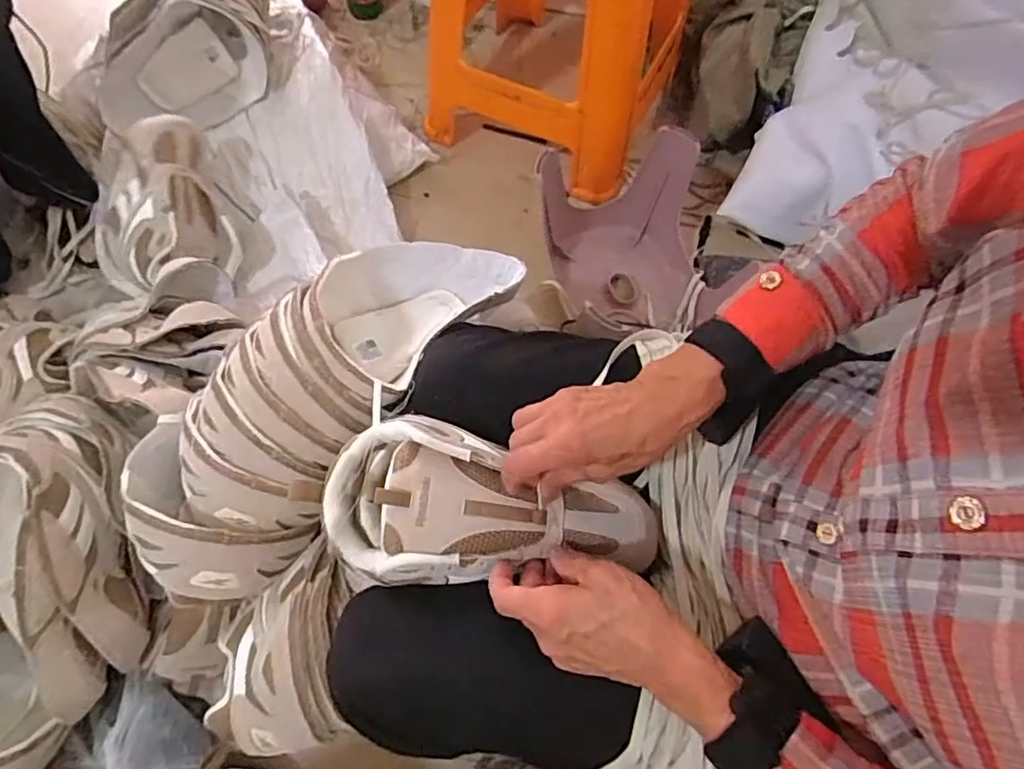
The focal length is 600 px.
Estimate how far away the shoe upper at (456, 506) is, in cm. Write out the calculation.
Edges: (323, 529), (653, 511)
Physical size ≈ 24.9 cm
Size in the image = √((653 - 323)² + (529 - 511)²) = 330 px
Depth = focal length × physical size / size in the image = 600 × 24.9 / 330 = 45.3 cm
